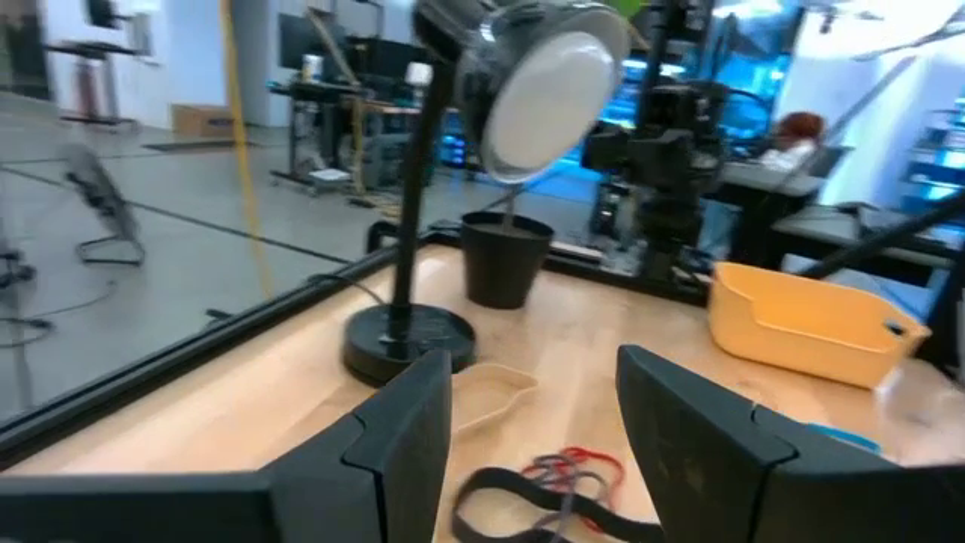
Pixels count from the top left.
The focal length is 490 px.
Q1. sideways move needed to align with the lamp at pixel x=531, y=55? I need it in millimeters.
A1. 15 to the right

Q2. In the eye-in-hand camera, how far vertically is the lamp at pixel x=531, y=55 from the gripper's approach line? I need it in millimeters.
A2. 80 up

